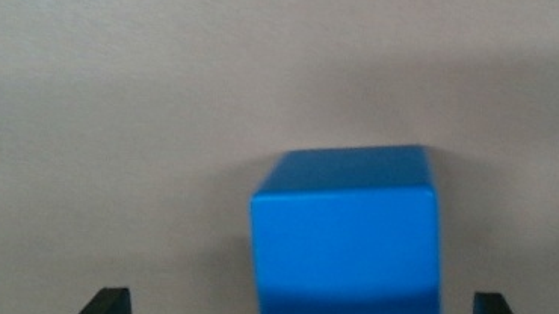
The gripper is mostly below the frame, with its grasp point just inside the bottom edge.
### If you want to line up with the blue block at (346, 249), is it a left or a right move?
right

